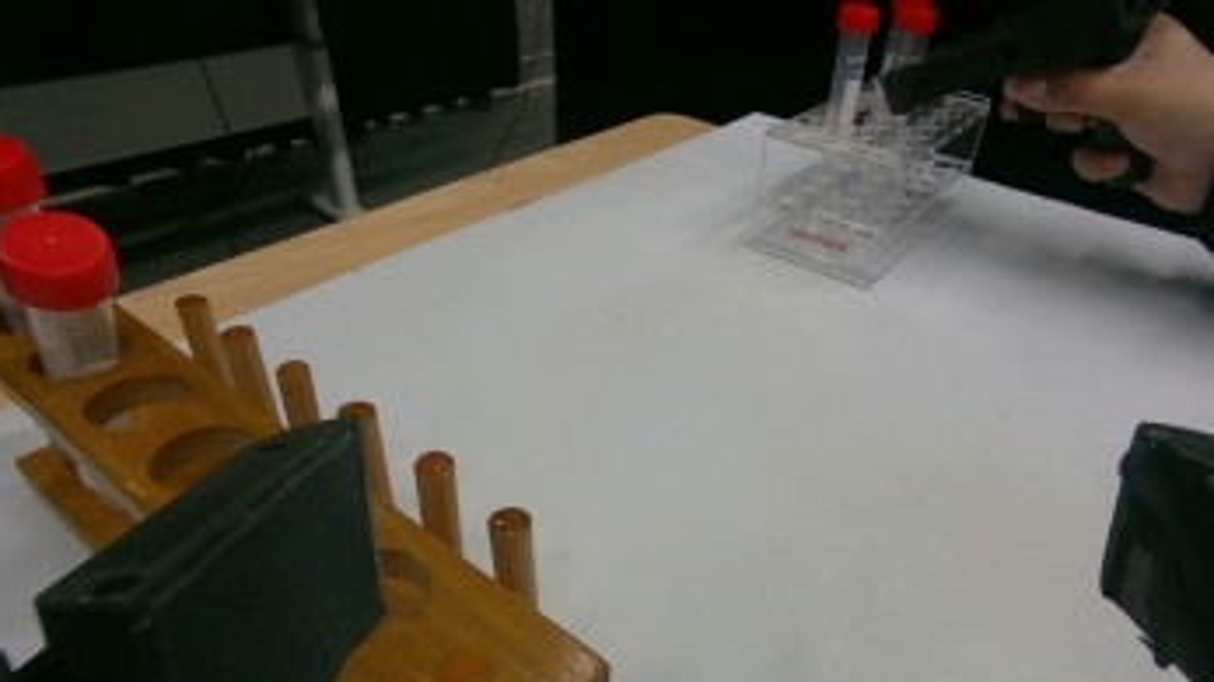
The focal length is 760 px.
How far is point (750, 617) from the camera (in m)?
0.250
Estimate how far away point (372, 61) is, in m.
2.163
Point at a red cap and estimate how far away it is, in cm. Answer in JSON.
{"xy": [54, 246], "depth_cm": 16.4}
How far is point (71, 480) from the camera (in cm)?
25.7
